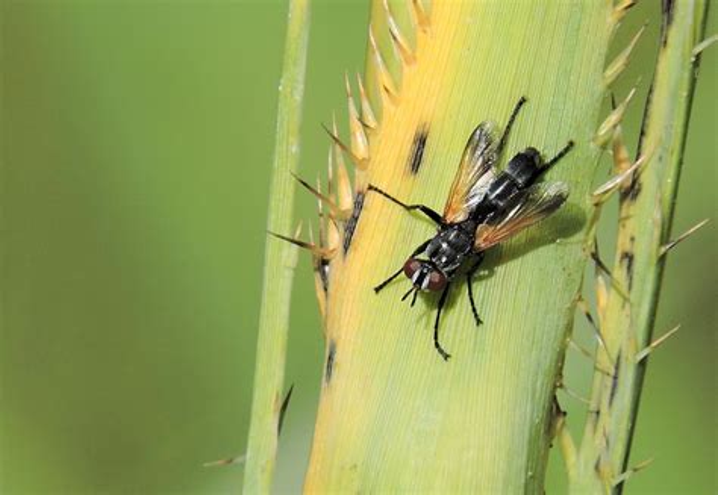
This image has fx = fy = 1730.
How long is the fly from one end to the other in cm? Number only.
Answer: 1.3
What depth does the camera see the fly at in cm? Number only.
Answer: 10.5
